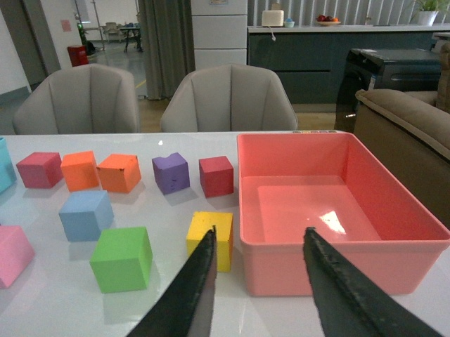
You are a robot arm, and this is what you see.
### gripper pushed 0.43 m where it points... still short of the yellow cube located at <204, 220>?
no

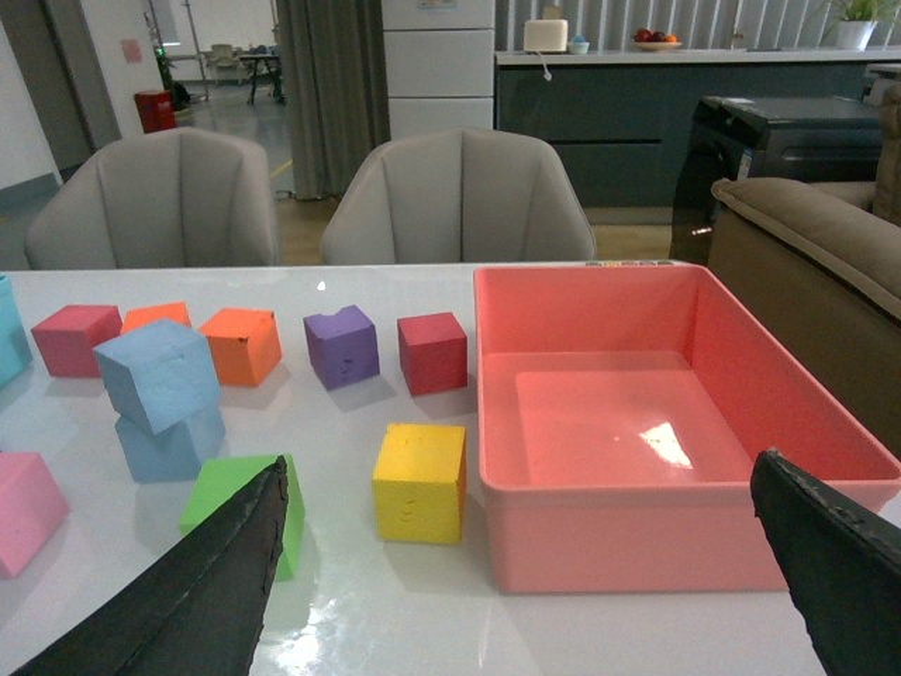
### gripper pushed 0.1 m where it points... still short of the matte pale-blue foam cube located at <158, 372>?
yes

